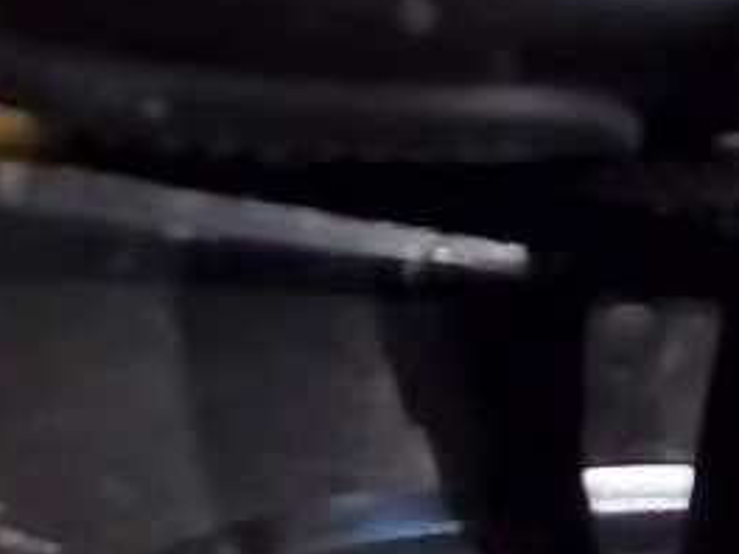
Prompt: Is the surface at [547, 62] nearer the camera than the surface at [48, 516] is?
A: No B: Yes
Response: B

Prompt: Out of the surface at [194, 530] and the surface at [267, 37], which one is the farther away?
A: the surface at [267, 37] B: the surface at [194, 530]
Response: B

Prompt: is the camera less than 17 centimetres away from the surface at [368, 387]
A: Yes B: No
Response: A

Prompt: what is distance between the surface at [368, 387] and the surface at [90, 496]
A: 1.8 centimetres B: 3.0 centimetres
Response: B

Prompt: is the surface at [356, 387] closer than 4 centimetres to the camera
A: No B: Yes
Response: A

Prompt: Not the pixel distance, the real one: how far is the surface at [194, 530] from the surface at [267, 37]?
A: 12.5 centimetres B: 5.9 centimetres
Response: B

Prompt: depth from camera for the surface at [90, 496]
A: 9.2 centimetres B: 6.2 centimetres
Response: A

Prompt: how far the surface at [356, 387] from the surface at [547, 62]
A: 9.8 centimetres B: 5.0 centimetres C: 19.3 centimetres
Response: B

